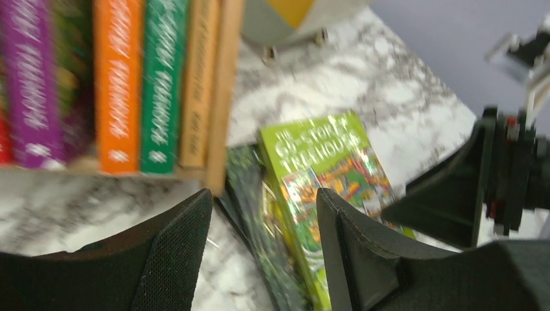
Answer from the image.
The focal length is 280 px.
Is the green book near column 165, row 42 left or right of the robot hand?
Left, judging by the image.

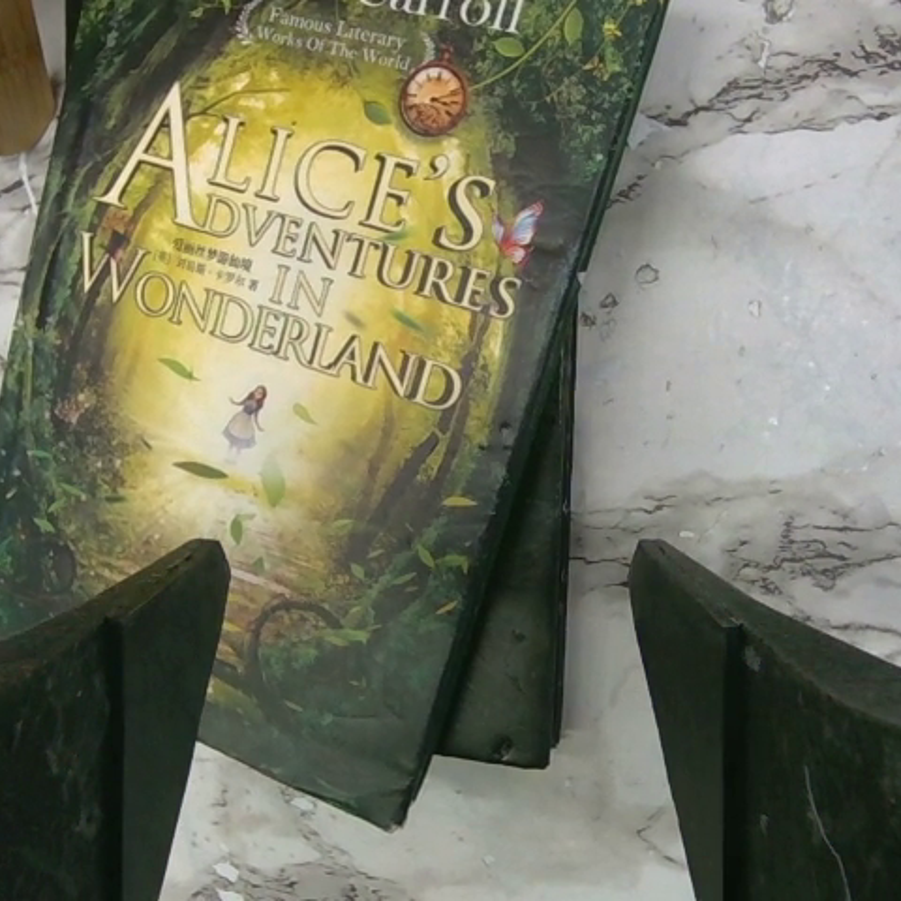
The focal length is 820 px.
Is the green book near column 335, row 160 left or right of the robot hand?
Left, judging by the image.

